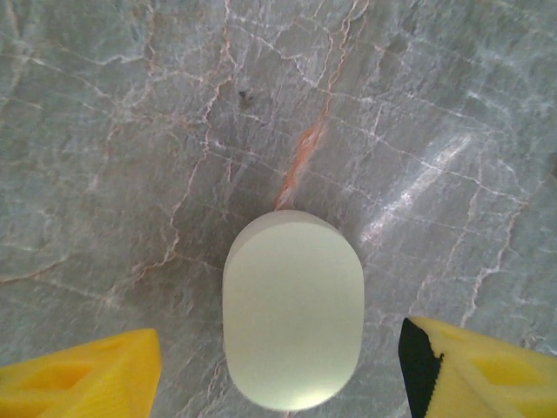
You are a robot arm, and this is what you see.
* **point 142,101 depth beyond point 90,351:** 2.6 centimetres.
* **the pale green oval charging case at 292,309 depth from viewpoint:** 9.5 centimetres.
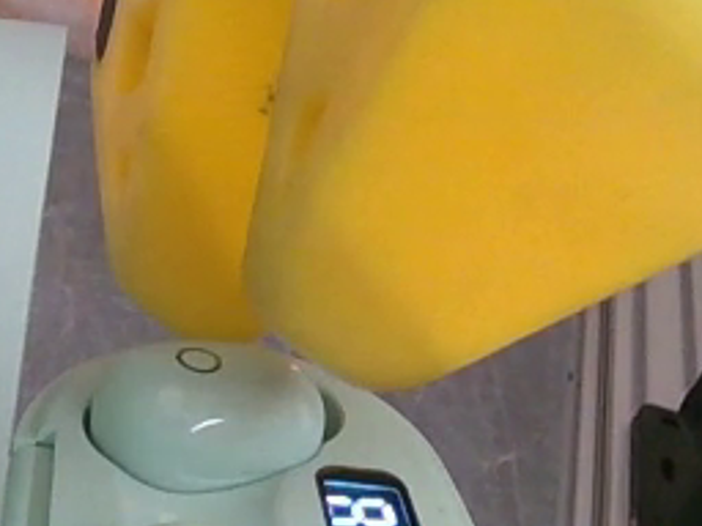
* **point 89,143 depth beyond point 215,127:** 55.1 centimetres.
* **point 579,141 depth from viewpoint:** 7.1 centimetres.
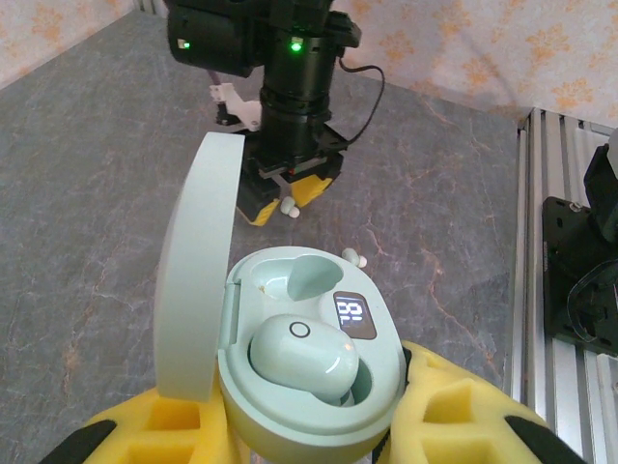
* **point 66,257 depth beyond the open pale green charging case at 309,358:** 30.6 centimetres.
* **point 270,336 depth from viewpoint:** 7.1 centimetres.
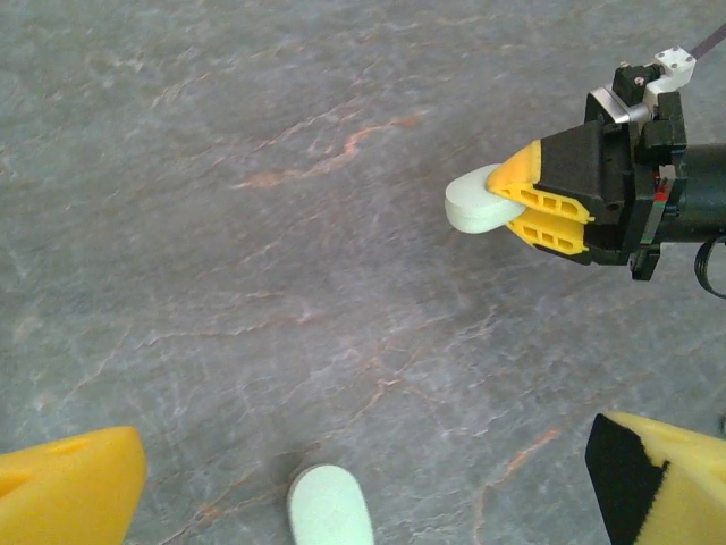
* **the pale green charging case at 474,206 depth beyond point 672,186:** 6.1 centimetres.
* **point 658,243 depth from viewpoint:** 26.2 centimetres.
